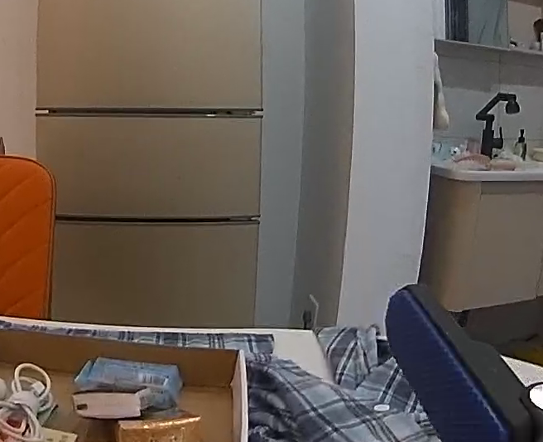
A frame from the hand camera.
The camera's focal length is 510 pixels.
Please verify whether the lens is less than 6 centimeters from the spot at <432, 325>. Answer yes or no. Answer: no
From the camera, how far is the spot at <290, 274>? Answer: Depth: 179.1 centimeters.
What's the z-distance of the spot at <160, 2> from the camera? Answer: The camera is 102.8 centimeters from the spot at <160, 2>.
